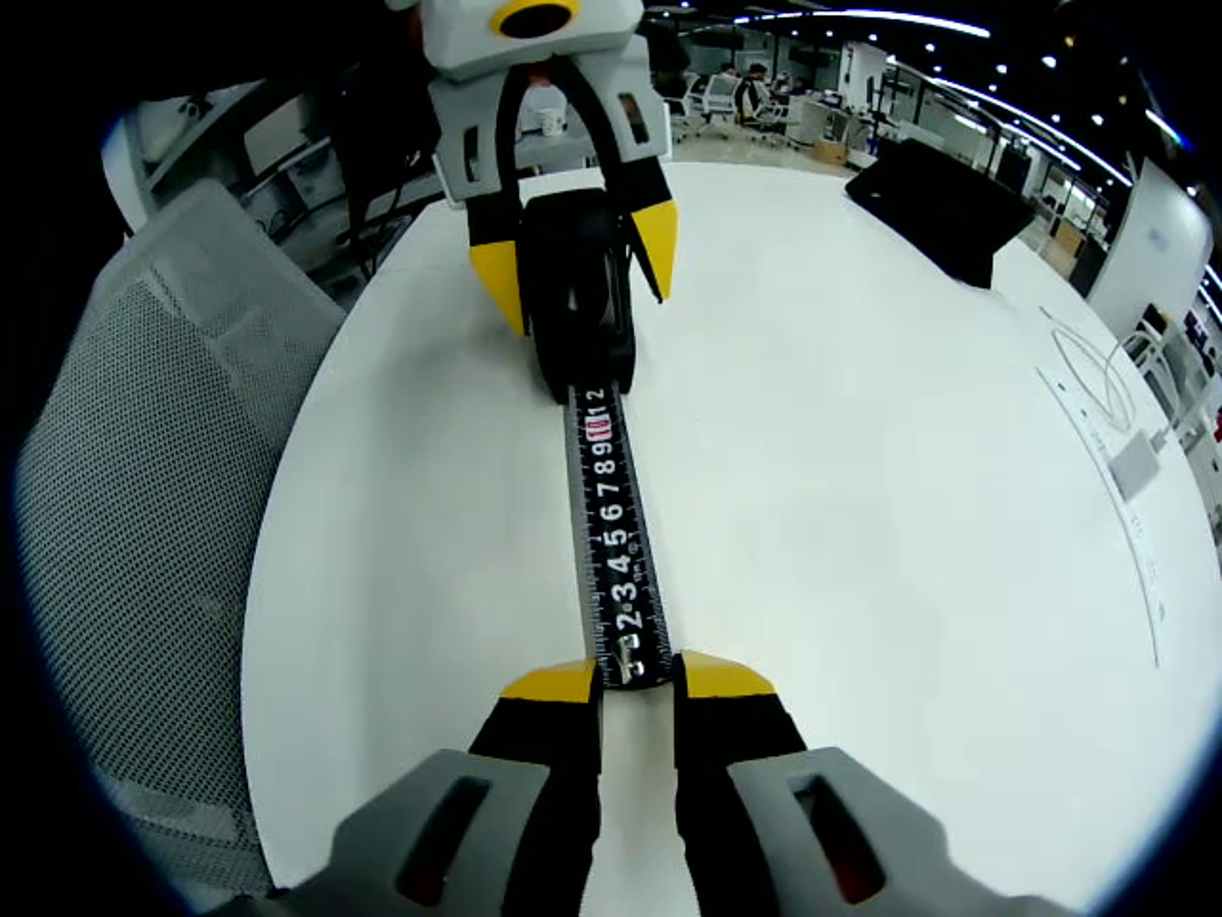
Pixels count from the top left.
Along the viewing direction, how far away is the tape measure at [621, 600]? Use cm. I'd estimate 12.6 cm.
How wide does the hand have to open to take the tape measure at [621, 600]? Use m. 0.025 m wide.
